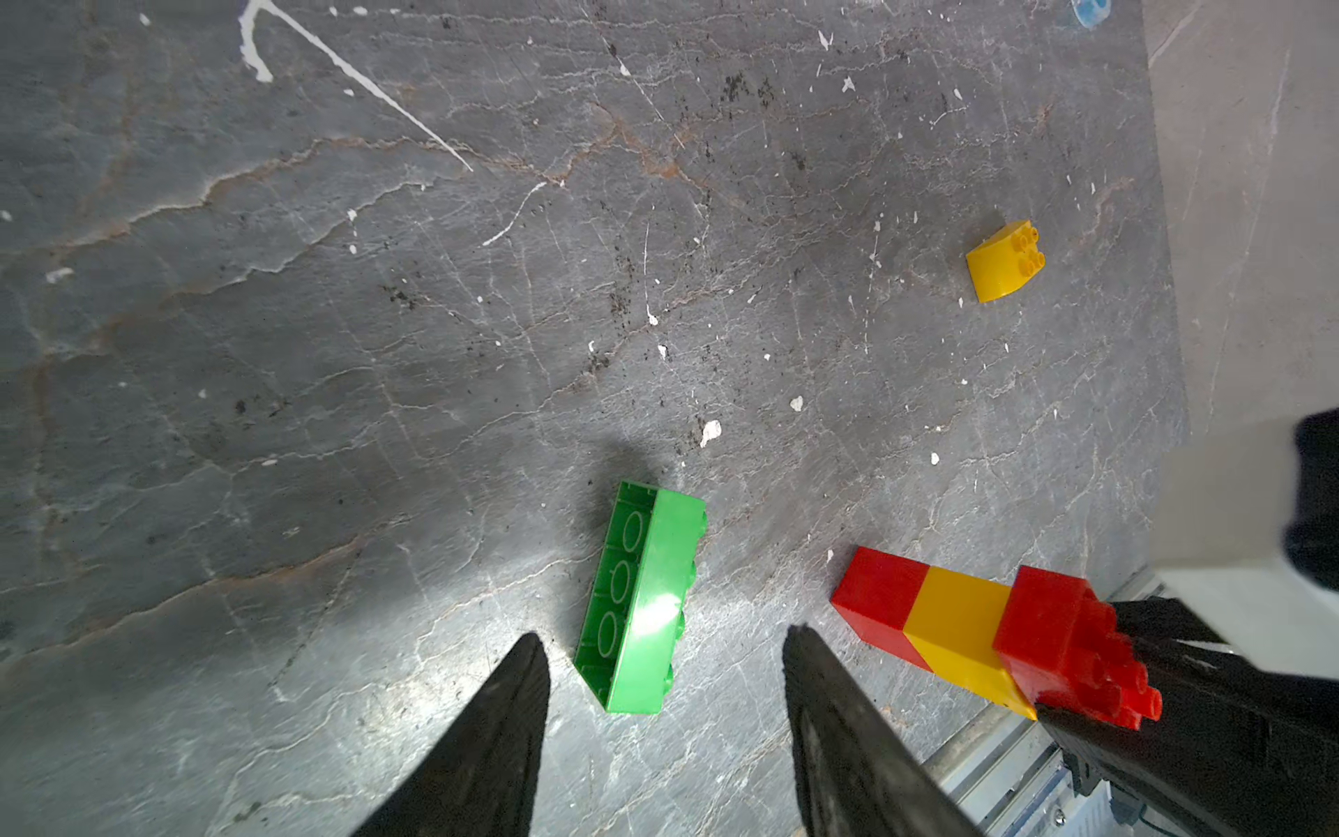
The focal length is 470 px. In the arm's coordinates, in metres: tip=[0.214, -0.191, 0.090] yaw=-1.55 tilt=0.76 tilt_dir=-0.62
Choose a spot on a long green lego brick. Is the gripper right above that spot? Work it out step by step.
Long green lego brick: pixel (643, 601)
Going straight down, the gripper lands at: (557, 579)
Error right in the picture ≈ 0.018 m
Error up in the picture ≈ -0.001 m
Picture right, in the arm's axes = (cos(yaw), sin(yaw)) = (cos(-1.55), sin(-1.55)) = (0.021, -1.000)
Picture up, in the arm's axes = (-sin(yaw), cos(yaw)) = (1.000, 0.021)
Move = error right × picture right + error up × picture up = 0.018 × (0.021, -1.000) + (-0.001) × (1.000, 0.021) = (-0.001, -0.018) m
Target = tip + move = (0.214, -0.191) + (-0.001, -0.018) = (0.213, -0.209) m
Distance to move = √((-0.001)² + (-0.018)²) = 0.018 m
Lined up (within 0.02 m)? 0.018 < 0.02, so yes
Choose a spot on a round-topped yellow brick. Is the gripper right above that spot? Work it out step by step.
Round-topped yellow brick: pixel (1002, 263)
Going straight down, the gripper lands at: (557, 579)
Error right in the picture ≈ 0.270 m
Error up in the picture ≈ 0.151 m
Picture right, in the arm's axes = (cos(yaw), sin(yaw)) = (cos(-1.55), sin(-1.55)) = (0.021, -1.000)
Picture up, in the arm's axes = (-sin(yaw), cos(yaw)) = (1.000, 0.021)
Move = error right × picture right + error up × picture up = 0.270 × (0.021, -1.000) + 0.151 × (1.000, 0.021) = (0.157, -0.267) m
Target = tip + move = (0.214, -0.191) + (0.157, -0.267) = (0.371, -0.458) m
Distance to move = √(0.157² + (-0.267)²) = 0.310 m
Lined up (within 0.02 m)? 0.310 ≥ 0.02, so no
